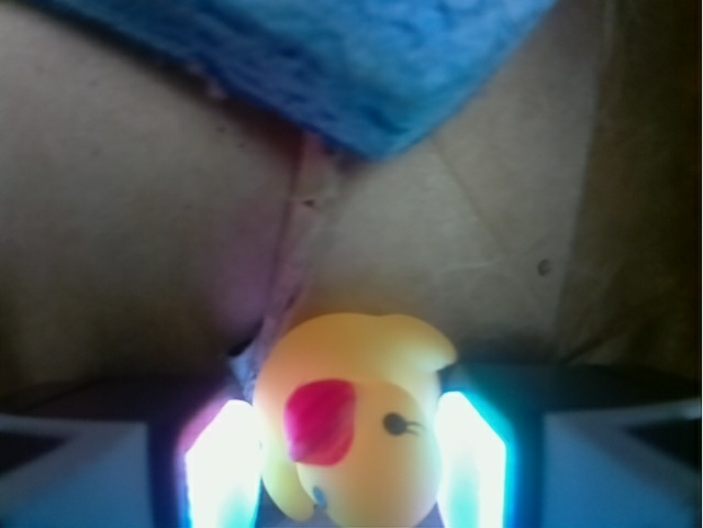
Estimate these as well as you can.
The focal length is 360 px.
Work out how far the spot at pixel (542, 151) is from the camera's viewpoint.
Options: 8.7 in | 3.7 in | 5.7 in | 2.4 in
2.4 in
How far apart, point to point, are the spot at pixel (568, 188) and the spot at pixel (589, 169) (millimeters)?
5 mm
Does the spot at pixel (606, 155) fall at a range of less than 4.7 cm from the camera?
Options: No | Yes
No
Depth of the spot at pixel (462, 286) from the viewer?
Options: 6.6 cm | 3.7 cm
6.6 cm
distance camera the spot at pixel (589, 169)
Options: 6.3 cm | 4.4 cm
6.3 cm
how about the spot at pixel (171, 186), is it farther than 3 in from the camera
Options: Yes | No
No
